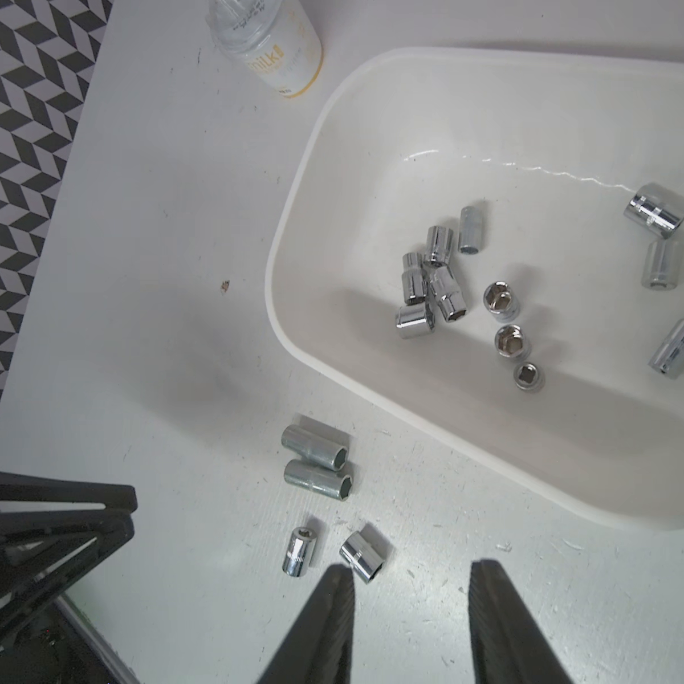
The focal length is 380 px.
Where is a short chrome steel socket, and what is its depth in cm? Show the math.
Pixel: (444, 286)
Opposite edges: (436, 267), (457, 319)
Span in pixels = √((457 − 436)² + (319 − 267)²) = 56 px
Actual span ≈ 3.2 cm
Distance from the camera = focal length × actual span / span in pixels = 380 × 3.2 / 56 = 21.7 cm
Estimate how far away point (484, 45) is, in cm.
24.5
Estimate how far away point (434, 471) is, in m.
0.234
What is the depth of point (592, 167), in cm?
20.5
